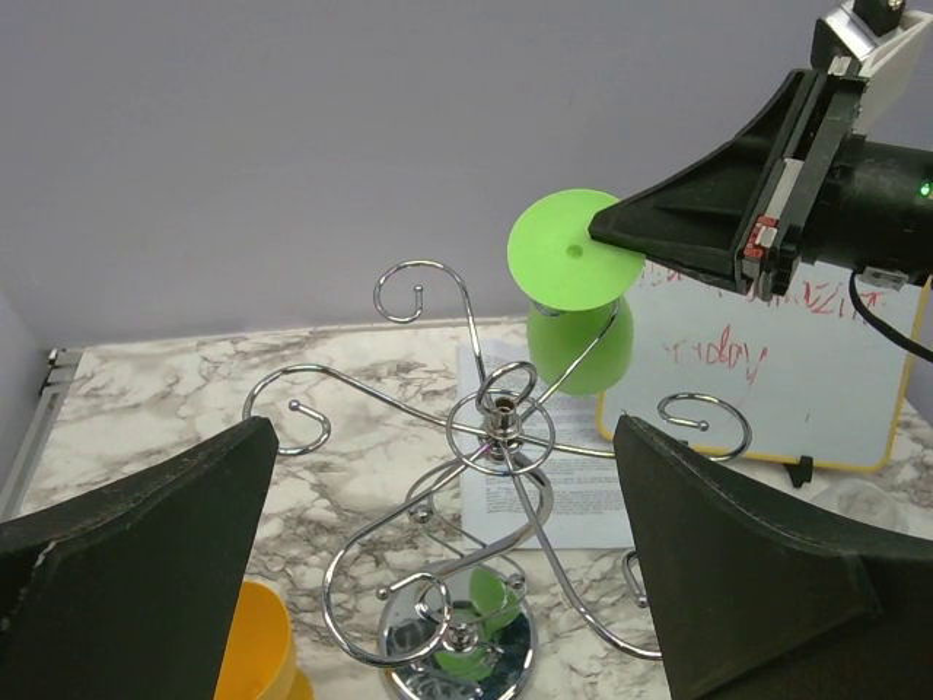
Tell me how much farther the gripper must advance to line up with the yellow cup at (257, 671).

Roughly 0.4 inches.

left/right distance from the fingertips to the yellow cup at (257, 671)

6.1 inches left.

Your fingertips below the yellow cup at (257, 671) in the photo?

No.

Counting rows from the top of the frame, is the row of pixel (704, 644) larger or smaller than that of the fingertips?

Larger.

